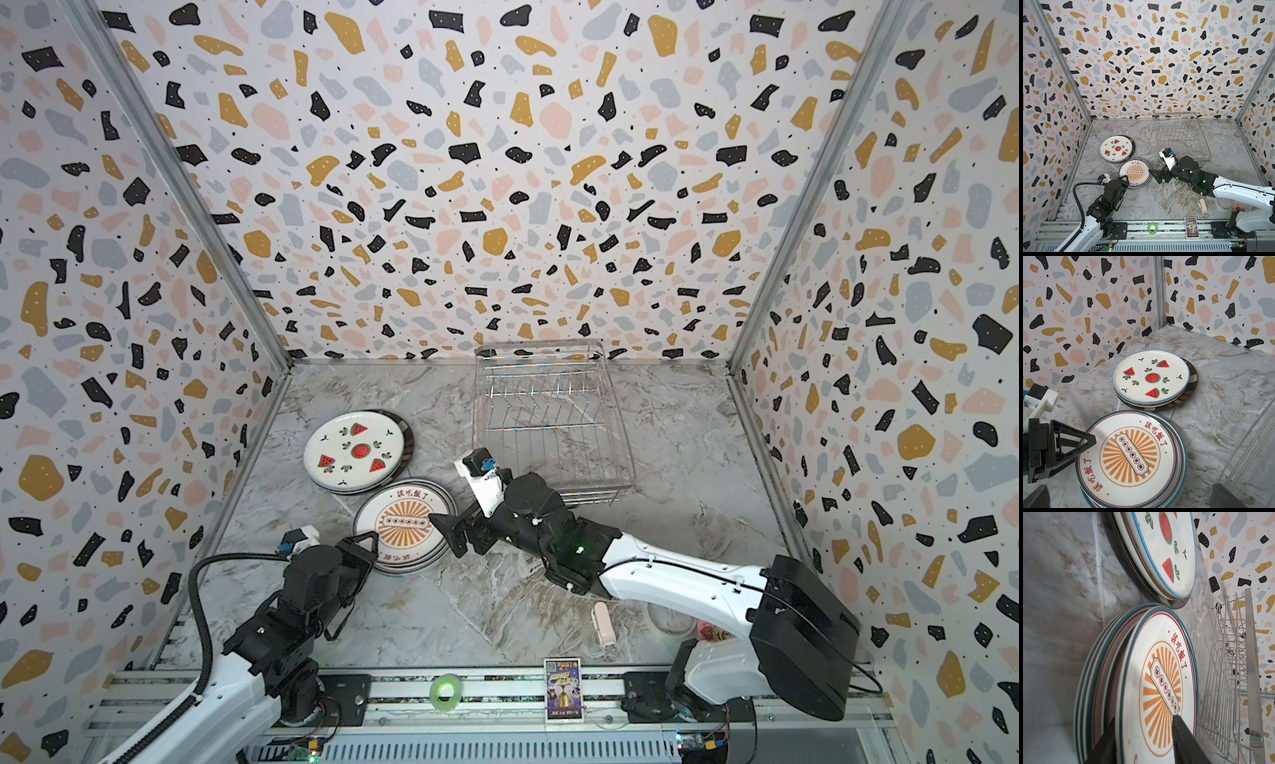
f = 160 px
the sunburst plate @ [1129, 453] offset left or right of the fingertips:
Left by 0.5 cm.
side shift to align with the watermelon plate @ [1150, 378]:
Right by 5.1 cm.
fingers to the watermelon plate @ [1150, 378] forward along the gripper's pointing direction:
36.2 cm.
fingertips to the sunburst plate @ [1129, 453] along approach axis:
17.6 cm.
